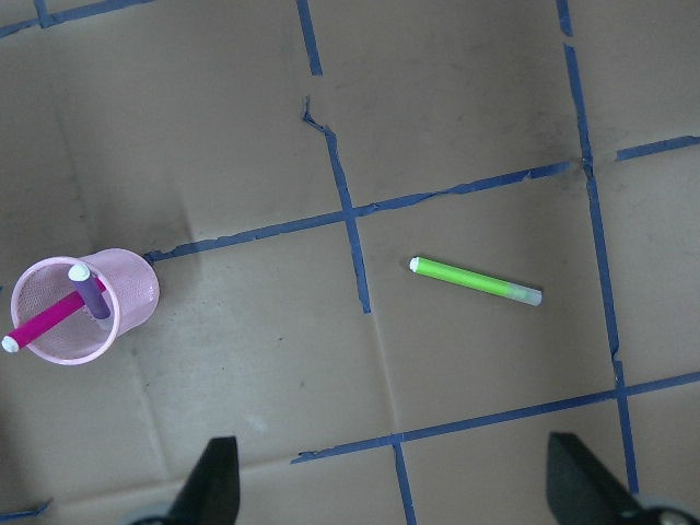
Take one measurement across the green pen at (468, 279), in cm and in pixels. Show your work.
Physical size ≈ 13.5 cm
Edge pixels: (411, 263), (540, 299)
Size in pixels = √((540 - 411)² + (299 - 263)²) = 134 px
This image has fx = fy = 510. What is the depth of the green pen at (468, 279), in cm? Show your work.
Distance = focal length × physical size / size in pixels = 510 × 13.5 / 134 = 51.4 cm
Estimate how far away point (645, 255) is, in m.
0.505
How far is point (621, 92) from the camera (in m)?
0.485
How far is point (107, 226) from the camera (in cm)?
50.1
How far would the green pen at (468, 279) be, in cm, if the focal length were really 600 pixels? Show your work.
Distance = focal length × physical size / size in pixels = 600 × 13.5 / 134 = 60.4 cm
